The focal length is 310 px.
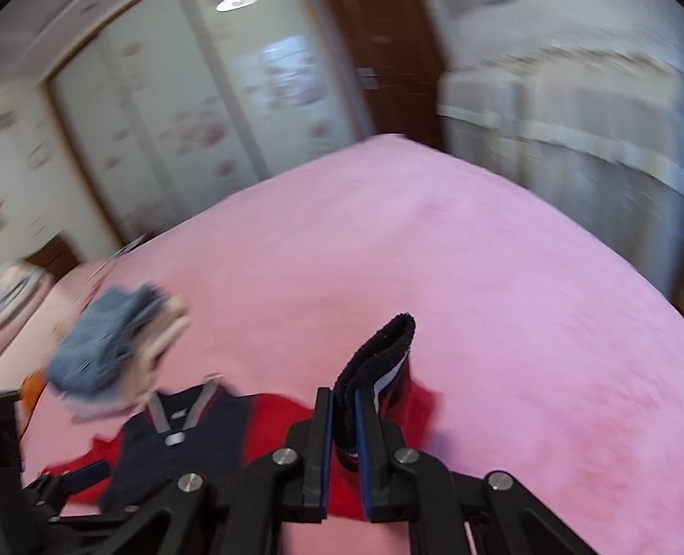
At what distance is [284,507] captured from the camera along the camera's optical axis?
0.057m

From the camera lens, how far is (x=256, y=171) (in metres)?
2.014

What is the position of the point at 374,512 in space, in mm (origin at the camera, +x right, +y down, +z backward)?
(8, 56, -57)

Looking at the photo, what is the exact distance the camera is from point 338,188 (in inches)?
34.54

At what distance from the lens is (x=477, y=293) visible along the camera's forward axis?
0.347m

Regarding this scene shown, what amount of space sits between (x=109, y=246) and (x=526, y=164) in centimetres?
277.9

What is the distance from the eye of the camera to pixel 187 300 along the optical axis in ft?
2.102

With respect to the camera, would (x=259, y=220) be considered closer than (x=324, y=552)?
No

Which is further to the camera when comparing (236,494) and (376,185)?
(376,185)

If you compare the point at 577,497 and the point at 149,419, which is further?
the point at 149,419

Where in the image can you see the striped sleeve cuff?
(382, 351)

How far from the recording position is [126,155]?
177.1 cm

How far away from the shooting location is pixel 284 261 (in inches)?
23.68

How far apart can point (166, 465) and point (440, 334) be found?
367 millimetres

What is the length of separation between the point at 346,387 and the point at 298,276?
1.413ft

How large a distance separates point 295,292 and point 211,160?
6.144 feet

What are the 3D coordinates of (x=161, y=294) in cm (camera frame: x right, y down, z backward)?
(-36.5, 2.4, -54.3)

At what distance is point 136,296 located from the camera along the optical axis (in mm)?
489
